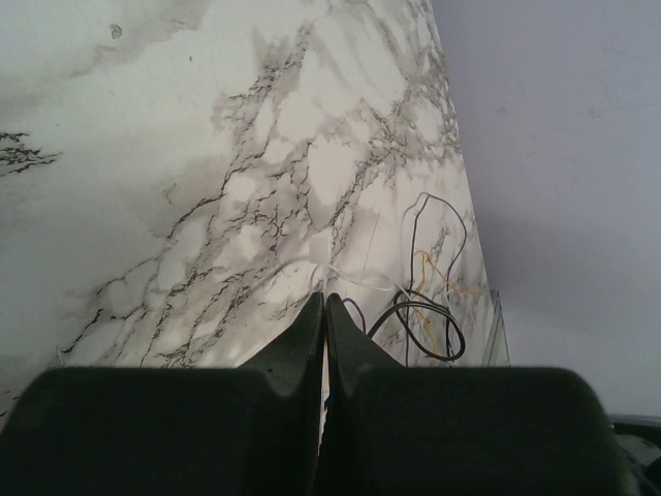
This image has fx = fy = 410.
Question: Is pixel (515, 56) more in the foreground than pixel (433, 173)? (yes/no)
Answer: no

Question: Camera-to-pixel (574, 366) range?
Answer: I'd say 73.1 cm.

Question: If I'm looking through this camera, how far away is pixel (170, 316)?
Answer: 15.4 cm, roughly.

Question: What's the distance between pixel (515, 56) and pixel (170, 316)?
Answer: roughly 62.9 cm

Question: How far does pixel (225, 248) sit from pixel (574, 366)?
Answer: Estimated: 76.9 cm.

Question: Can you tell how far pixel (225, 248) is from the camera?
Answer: It's about 18.1 cm away.

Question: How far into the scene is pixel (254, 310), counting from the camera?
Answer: Roughly 19.3 cm.

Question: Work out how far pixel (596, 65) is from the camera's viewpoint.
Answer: Pixel (596, 65) sits about 55.4 cm away.

